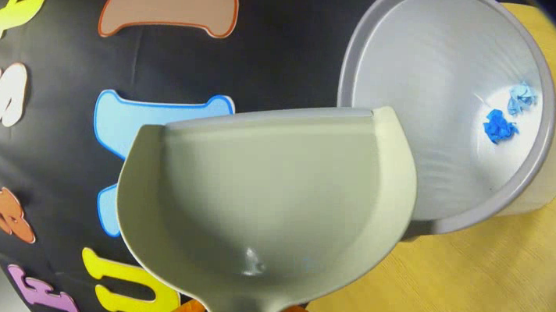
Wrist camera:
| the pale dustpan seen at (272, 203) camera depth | 16.2 centimetres |
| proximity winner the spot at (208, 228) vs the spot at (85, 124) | the spot at (208, 228) |
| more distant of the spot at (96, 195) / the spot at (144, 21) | the spot at (96, 195) |
